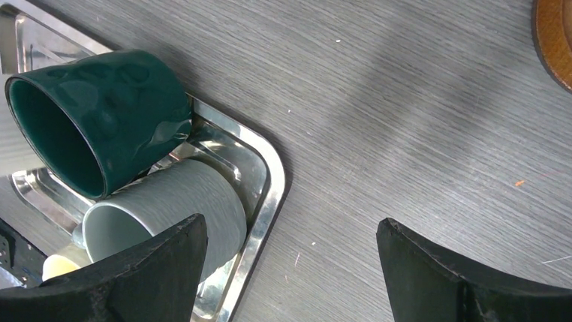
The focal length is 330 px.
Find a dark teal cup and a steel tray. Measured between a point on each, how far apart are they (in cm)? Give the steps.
Dark teal cup: pixel (101, 109), depth ≈ 20.3 cm
Steel tray: pixel (37, 43), depth ≈ 31.8 cm
Difference across the image ≈ 16.3 cm
Depth difference = 31.8 - 20.3 = 11.5 cm
Total distance = sqrt(difference across the image^2 + depth difference^2) = sqrt(16.3^2 + 11.5^2) = 19.9 cm
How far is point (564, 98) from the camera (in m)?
0.17
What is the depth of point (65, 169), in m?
0.24
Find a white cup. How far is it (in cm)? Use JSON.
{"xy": [185, 191], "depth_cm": 24.0}
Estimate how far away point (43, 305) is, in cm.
5.4
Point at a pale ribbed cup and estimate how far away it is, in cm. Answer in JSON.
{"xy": [10, 157], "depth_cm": 36.7}
